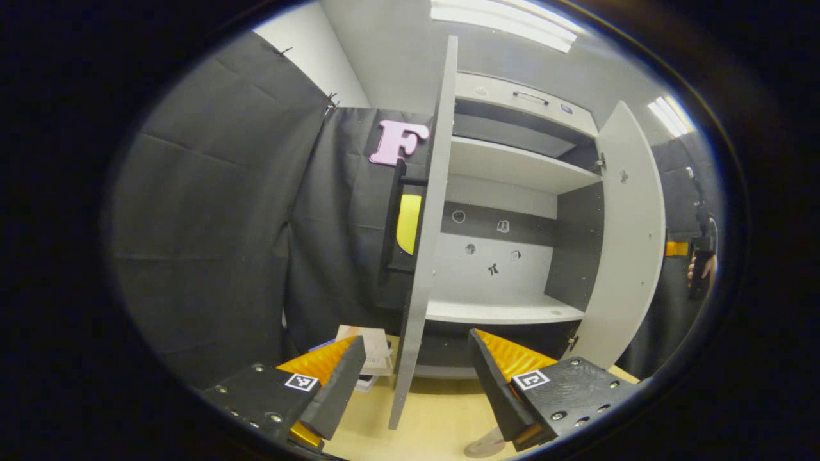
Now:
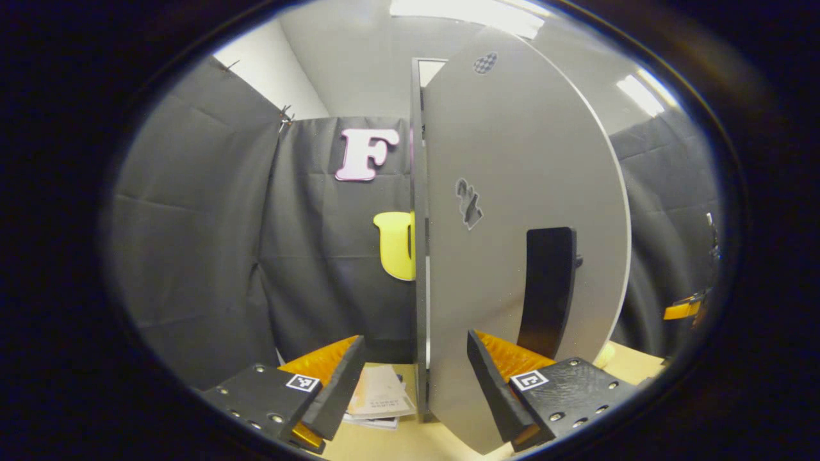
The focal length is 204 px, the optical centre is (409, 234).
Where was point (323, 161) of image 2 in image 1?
[360, 144]
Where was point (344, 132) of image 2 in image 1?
[382, 122]
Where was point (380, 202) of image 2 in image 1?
[405, 186]
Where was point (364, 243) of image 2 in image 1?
[385, 218]
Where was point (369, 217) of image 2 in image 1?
[393, 197]
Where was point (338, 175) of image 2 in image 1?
[372, 158]
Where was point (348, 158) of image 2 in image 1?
[383, 145]
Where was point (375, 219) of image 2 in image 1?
[398, 199]
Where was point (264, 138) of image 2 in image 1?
[311, 118]
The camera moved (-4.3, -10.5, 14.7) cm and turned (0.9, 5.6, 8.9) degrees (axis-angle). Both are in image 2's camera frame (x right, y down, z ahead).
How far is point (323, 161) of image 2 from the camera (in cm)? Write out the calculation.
Match in image 1: (360, 144)
Lens distortion: too large to triangulate
Depth by eye ~ 95.2 cm
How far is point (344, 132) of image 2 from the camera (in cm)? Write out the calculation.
Match in image 1: (382, 122)
Lens distortion: too large to triangulate
Depth by eye ~ 99.4 cm
